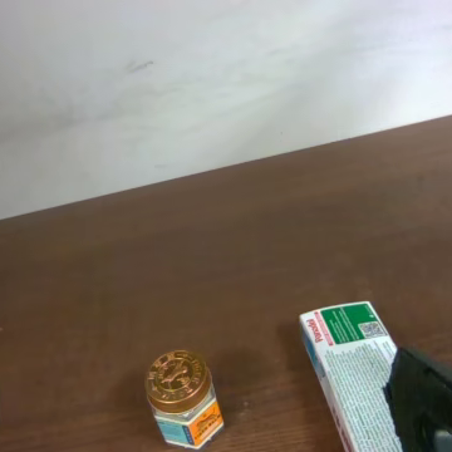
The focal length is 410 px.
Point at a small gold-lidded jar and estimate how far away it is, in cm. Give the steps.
Pixel: (182, 397)
Edges: (152, 409), (214, 392)
Size in the image = sqrt((214 - 152)^2 + (409 - 392)^2) = 64 px
Physical size: about 3.8 cm
Depth = focal length * physical size / size in the image = 410 * 3.8 / 64 = 24.3 cm
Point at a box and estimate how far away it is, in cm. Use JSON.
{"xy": [349, 344], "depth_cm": 26.3}
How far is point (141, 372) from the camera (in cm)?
32.1
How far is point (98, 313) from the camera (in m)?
0.40
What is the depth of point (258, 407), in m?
0.27
